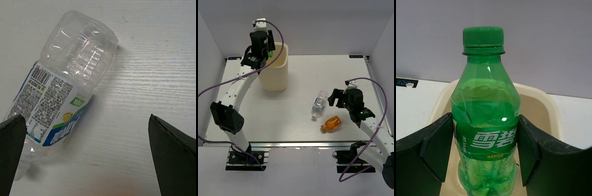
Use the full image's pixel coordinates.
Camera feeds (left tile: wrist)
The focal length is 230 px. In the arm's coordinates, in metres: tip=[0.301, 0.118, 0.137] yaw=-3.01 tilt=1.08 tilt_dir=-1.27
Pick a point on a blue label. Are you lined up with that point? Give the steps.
Blue label: at (62, 89)
Where the gripper would land if lowered vertically: (121, 127)
Offset right in the image ~ -0.046 m
Offset up in the image ~ 0.034 m
Image right, in the arm's axes = (cos(yaw), sin(yaw)) = (cos(-3.01), sin(-3.01)) = (-0.991, -0.131)
Image up, in the arm's axes = (-sin(yaw), cos(yaw)) = (0.131, -0.991)
Move = offset right * image right + offset up * image up = -0.046 * (-0.991, -0.131) + 0.034 * (0.131, -0.991) = (0.050, -0.028) m
New position = tip + move = (0.301, 0.118) + (0.050, -0.028) = (0.351, 0.090) m
Length of the move = sqrt(0.050**2 + (-0.028)**2) = 0.057 m
Lined up (within 0.02 m)? 0.057 >= 0.02, so no
